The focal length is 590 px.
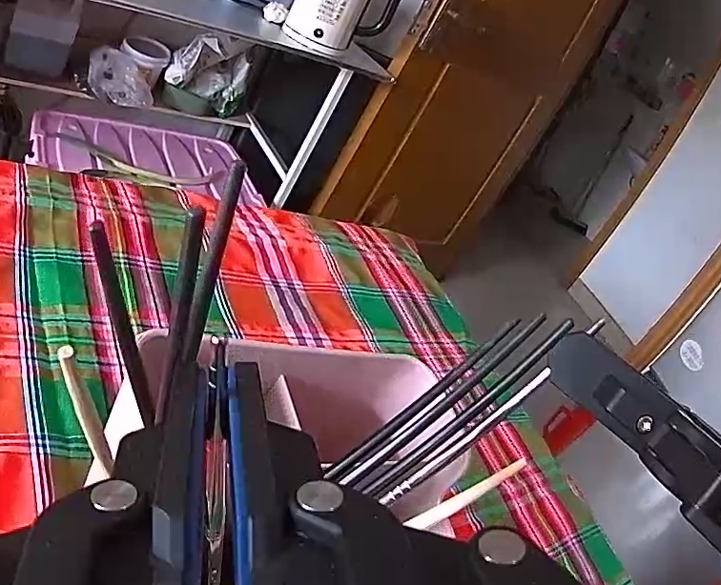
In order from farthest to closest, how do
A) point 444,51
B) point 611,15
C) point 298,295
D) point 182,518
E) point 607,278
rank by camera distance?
1. point 607,278
2. point 611,15
3. point 444,51
4. point 298,295
5. point 182,518

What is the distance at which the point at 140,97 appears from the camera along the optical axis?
1.267 meters

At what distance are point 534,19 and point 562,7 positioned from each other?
0.127 m

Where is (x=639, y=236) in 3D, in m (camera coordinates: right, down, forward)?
(1.439, -0.238, 2.742)

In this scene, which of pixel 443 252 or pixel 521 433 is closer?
pixel 521 433

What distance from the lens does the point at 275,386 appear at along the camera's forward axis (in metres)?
0.260

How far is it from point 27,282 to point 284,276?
232 mm

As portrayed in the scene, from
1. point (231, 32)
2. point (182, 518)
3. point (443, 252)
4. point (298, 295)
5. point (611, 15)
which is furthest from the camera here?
point (443, 252)

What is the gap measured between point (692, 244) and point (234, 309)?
2.723 meters

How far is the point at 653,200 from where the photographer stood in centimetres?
267.0

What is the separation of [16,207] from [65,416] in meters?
0.191

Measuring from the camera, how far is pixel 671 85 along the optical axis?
11.267ft

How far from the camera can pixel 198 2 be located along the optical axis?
106.1 cm

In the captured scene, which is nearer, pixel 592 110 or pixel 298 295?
pixel 298 295

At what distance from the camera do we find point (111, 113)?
131.7 centimetres

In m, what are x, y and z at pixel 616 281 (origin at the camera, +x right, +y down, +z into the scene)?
(1.347, -0.025, 2.855)

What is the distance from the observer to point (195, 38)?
4.127ft

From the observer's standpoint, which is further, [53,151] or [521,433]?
[53,151]

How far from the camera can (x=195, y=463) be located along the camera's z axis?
89mm

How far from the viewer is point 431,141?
1578 millimetres

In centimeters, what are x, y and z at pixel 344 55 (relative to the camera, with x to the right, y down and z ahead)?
(-2.0, -51.5, 121.6)

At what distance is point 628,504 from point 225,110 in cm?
135.8

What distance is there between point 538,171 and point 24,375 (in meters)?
3.713
